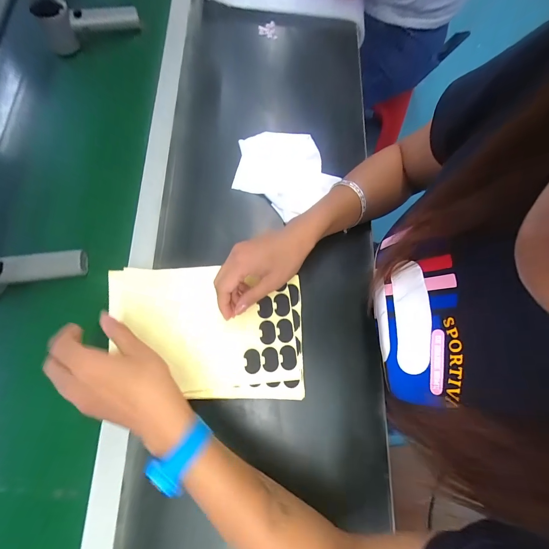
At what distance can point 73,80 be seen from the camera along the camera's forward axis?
475 mm

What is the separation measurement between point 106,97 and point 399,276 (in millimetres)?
573

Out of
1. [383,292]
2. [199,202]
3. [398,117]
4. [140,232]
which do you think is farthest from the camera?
[398,117]

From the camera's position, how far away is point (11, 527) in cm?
36.9

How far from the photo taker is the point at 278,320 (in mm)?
354

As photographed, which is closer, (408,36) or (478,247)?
(478,247)

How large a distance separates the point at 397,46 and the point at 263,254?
25.71 inches

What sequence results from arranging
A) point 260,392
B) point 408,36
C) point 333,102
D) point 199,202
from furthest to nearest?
point 333,102 > point 408,36 > point 199,202 > point 260,392

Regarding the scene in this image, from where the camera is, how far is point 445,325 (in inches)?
9.12

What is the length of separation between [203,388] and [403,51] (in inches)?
32.00

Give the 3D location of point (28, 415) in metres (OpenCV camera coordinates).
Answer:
(-0.367, 0.212, 0.422)

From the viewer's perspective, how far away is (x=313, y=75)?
26.61 inches

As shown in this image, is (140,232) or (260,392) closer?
(260,392)

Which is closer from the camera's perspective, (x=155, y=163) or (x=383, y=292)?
(x=383, y=292)

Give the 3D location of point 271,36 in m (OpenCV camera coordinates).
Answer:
(-0.005, -0.426, 0.504)

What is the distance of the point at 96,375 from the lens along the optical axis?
230 mm

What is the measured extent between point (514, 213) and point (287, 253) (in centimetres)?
19.4

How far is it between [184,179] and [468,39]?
0.828 metres

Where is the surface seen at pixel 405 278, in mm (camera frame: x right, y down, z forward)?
(123, 4, 265)

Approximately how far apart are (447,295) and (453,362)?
53mm

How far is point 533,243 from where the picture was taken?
0.275 ft

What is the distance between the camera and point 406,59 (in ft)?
2.214

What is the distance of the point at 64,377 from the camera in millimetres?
232
